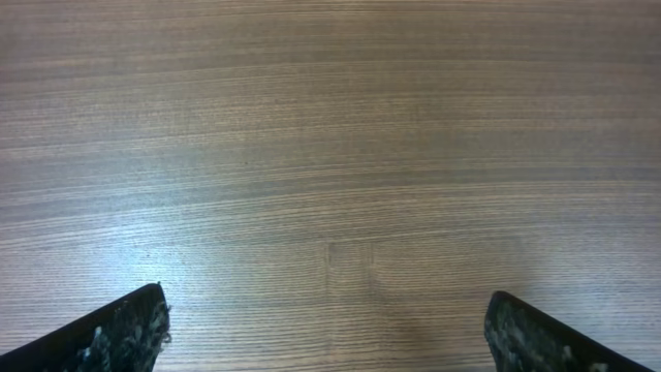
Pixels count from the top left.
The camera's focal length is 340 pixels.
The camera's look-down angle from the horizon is 72°.
